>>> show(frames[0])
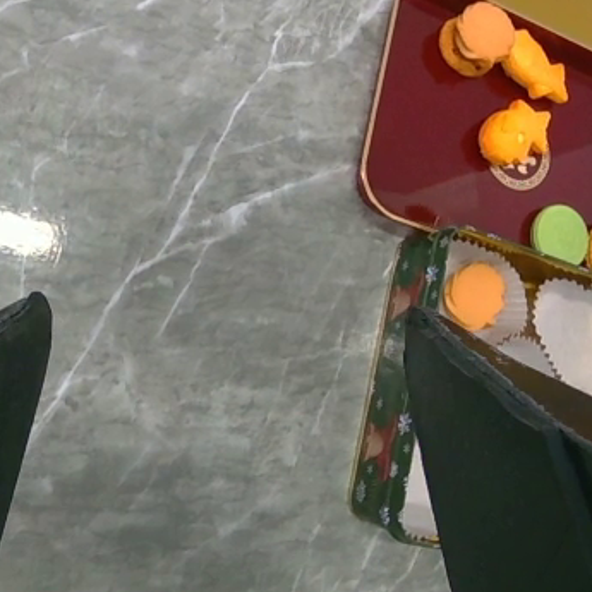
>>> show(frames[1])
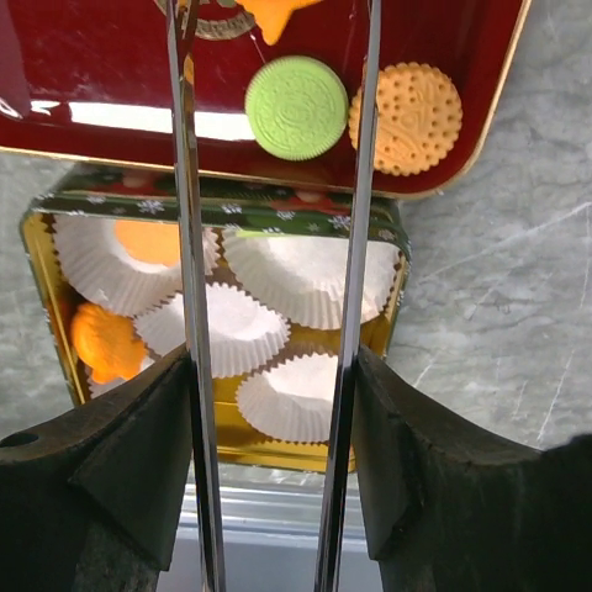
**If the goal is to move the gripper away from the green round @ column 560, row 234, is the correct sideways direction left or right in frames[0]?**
Left

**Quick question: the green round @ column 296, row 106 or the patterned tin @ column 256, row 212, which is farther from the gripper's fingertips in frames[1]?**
The green round

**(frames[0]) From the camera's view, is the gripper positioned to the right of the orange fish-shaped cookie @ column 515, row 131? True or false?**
False

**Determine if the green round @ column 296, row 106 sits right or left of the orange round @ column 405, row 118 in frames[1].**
Left

